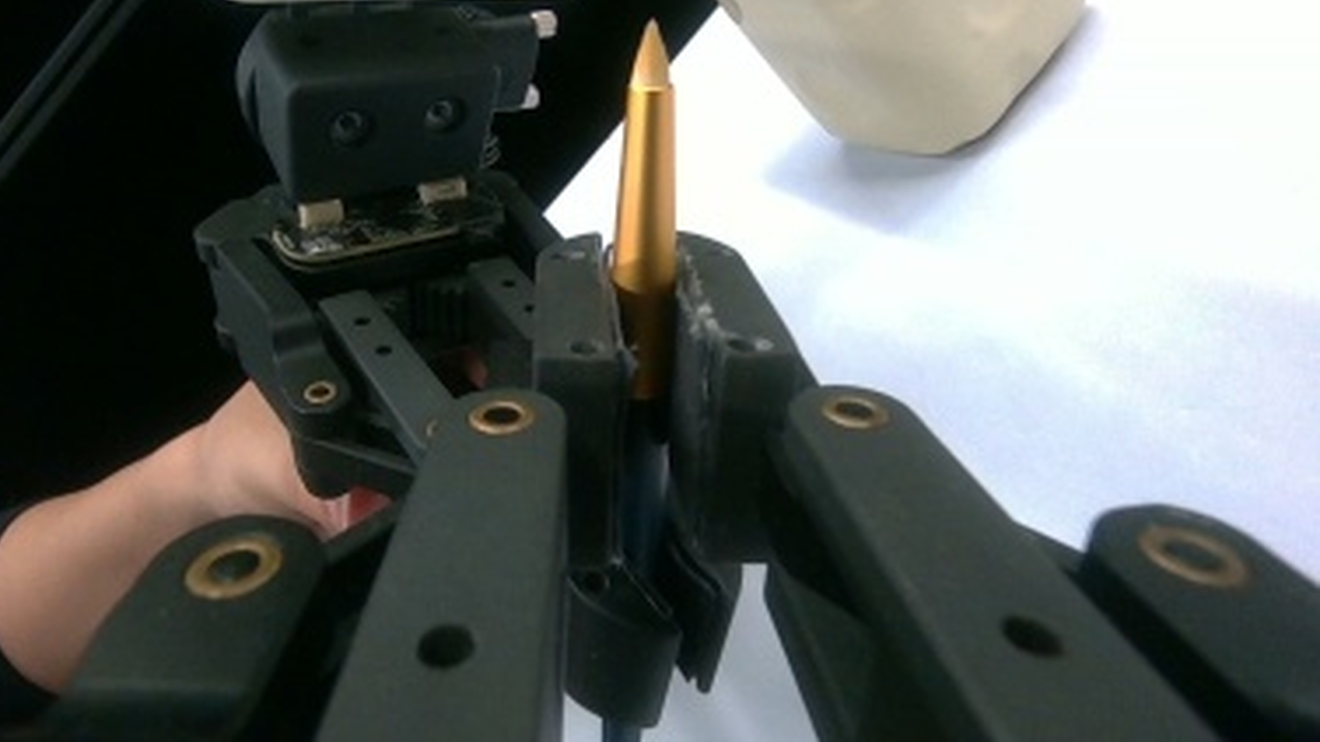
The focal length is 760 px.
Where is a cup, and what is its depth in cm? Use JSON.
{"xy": [887, 8], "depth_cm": 23.0}
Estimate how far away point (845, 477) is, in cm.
6.6
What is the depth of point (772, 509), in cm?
7.8
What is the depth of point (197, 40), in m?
0.887
